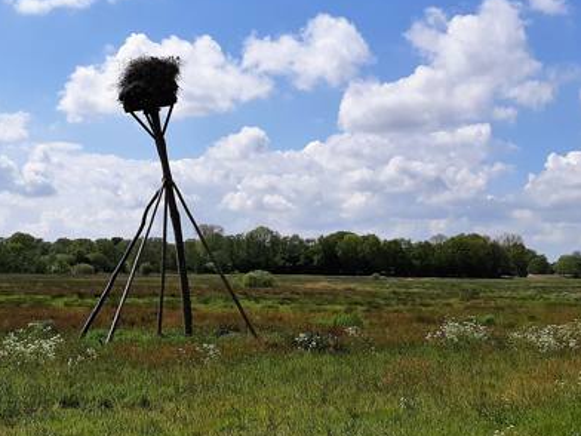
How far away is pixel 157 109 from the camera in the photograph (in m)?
22.0

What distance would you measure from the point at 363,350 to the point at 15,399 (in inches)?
396

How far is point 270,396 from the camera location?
13.0m

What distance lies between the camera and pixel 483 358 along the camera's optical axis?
18289 mm

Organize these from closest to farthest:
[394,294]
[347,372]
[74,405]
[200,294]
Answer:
[74,405]
[347,372]
[200,294]
[394,294]

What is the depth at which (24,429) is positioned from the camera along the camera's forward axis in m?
10.1

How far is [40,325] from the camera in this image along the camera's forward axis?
76.0 feet

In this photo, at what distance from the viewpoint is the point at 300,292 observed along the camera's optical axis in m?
60.1

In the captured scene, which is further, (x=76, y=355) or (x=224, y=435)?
(x=76, y=355)

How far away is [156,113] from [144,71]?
1.35m

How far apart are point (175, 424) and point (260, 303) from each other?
3379 centimetres

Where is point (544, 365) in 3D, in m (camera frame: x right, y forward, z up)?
(5.28, 16.28, -3.12)

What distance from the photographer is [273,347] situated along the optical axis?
64.5 ft

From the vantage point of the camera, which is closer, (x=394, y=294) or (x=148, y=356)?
(x=148, y=356)

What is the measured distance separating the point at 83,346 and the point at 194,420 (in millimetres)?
8918

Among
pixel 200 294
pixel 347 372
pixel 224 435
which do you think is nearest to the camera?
pixel 224 435

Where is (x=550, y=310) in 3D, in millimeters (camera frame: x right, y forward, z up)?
(12961, 39106, -4695)

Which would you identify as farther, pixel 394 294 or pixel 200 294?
pixel 394 294

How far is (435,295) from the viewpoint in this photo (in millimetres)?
62578

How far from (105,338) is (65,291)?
115 feet

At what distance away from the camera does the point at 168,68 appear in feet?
70.9

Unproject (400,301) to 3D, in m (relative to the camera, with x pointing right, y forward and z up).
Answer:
(7.34, 51.16, -5.71)

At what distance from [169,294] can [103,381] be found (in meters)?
35.8
